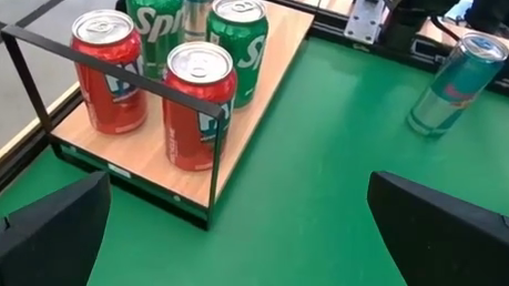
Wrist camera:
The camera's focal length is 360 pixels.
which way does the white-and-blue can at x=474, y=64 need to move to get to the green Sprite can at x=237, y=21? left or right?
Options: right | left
left
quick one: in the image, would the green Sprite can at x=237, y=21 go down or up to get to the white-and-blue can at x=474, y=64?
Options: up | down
down
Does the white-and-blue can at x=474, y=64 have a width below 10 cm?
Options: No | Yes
Yes
